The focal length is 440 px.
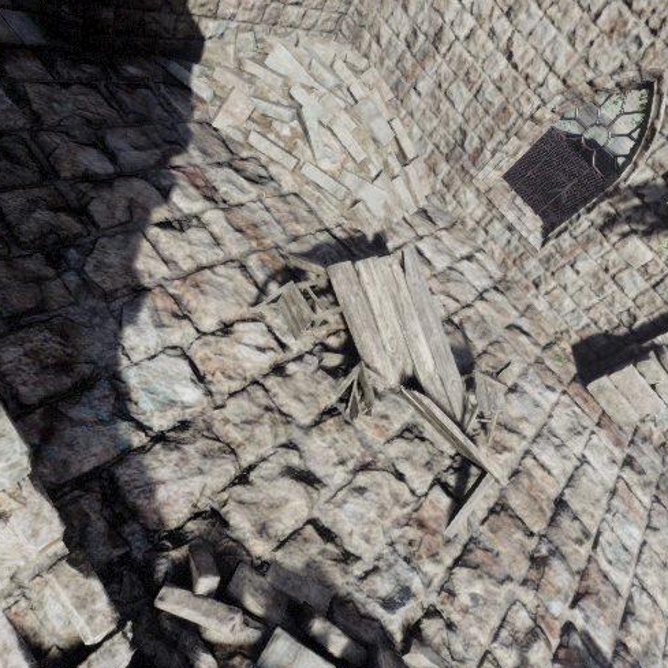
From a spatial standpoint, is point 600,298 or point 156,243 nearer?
point 156,243

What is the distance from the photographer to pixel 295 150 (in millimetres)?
7743

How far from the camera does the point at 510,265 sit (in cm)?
944

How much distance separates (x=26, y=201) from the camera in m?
5.24

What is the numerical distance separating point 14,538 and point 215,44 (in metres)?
8.08

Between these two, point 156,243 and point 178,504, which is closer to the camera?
point 178,504

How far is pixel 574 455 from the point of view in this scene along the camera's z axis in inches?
293

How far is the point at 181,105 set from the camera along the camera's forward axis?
7296mm

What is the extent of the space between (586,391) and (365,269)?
574cm

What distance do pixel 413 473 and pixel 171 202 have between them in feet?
16.4

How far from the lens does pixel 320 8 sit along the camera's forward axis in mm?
8860

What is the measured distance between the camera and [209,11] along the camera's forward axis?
752 centimetres

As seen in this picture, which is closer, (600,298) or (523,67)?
(523,67)

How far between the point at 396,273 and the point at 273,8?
5.90m

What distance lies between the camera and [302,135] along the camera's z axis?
7767 mm

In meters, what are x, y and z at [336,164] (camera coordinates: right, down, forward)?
(0.06, -3.05, 7.91)

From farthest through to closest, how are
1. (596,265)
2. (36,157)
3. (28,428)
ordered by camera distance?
(596,265), (36,157), (28,428)

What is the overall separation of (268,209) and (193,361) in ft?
9.98

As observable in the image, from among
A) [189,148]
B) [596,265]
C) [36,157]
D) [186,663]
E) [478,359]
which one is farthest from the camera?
[596,265]

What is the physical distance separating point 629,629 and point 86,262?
8801 mm

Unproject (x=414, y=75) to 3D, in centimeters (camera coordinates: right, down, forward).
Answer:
(172, -547, 922)

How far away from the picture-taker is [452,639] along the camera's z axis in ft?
16.0

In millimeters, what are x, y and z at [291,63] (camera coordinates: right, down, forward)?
(-751, -4894, 7983)
